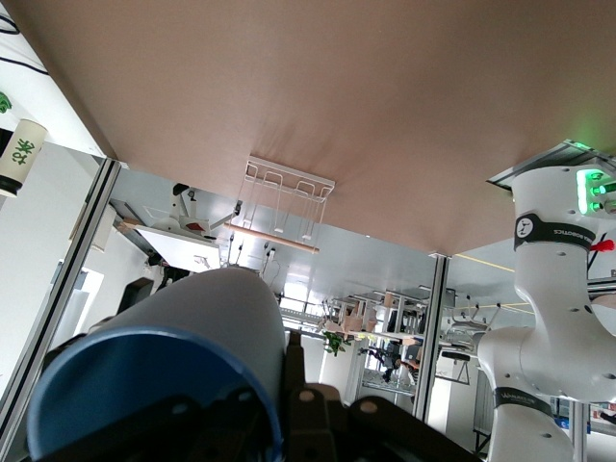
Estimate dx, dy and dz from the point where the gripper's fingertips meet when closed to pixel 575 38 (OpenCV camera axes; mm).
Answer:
(321, -287, 269)

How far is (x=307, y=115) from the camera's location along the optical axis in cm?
70.8

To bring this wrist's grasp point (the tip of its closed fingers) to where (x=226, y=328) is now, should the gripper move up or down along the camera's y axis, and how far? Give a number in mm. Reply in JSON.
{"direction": "up", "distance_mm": 29}

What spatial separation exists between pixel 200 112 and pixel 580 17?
0.65 metres

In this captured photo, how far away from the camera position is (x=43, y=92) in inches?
33.85

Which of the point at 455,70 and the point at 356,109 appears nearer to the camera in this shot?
the point at 455,70

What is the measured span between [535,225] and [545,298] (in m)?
0.14

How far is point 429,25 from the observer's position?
18.07 inches

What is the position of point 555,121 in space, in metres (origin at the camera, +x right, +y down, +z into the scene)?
(0.378, -0.171, 0.569)

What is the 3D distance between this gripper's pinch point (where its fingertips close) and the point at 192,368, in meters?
0.05

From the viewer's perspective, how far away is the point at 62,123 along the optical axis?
1.00 m

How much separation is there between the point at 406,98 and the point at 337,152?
244mm

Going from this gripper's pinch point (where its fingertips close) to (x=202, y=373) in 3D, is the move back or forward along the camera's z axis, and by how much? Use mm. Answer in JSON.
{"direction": "forward", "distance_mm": 22}

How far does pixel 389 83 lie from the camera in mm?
572

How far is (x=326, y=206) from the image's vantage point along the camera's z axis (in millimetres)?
1147

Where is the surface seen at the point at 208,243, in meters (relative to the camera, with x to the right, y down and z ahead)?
(-0.649, 0.073, 2.368)

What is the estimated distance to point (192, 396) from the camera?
0.18 metres

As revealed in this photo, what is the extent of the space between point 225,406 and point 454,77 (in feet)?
1.81

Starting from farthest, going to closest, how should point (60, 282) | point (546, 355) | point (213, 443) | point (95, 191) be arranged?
point (95, 191)
point (60, 282)
point (546, 355)
point (213, 443)

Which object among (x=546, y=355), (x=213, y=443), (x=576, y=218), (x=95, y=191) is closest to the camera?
(x=213, y=443)

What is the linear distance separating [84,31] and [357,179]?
616 millimetres

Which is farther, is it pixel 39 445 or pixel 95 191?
pixel 95 191

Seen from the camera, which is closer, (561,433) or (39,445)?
(39,445)

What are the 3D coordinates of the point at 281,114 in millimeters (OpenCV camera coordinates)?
(-56, -229, 720)

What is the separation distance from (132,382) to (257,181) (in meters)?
0.92

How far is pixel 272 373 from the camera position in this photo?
0.12 metres

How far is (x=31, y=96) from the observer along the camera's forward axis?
89.6cm
